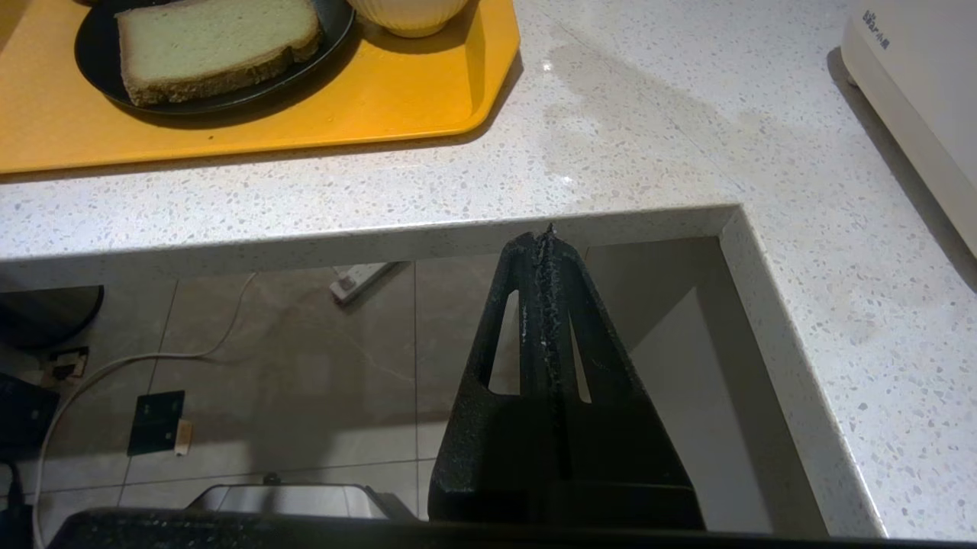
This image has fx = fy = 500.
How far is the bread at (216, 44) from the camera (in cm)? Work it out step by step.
True span ≈ 13.4 cm
Endpoints: (120, 62), (319, 25)
Span in pixels = √((319 − 120)² + (62 − 25)²) = 202 px
Distance = focal length × true span ÷ span in pixels = 500 × 13.4 ÷ 202 = 33.2 cm
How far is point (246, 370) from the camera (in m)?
1.164
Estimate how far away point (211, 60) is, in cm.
33.2
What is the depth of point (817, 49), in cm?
39.5
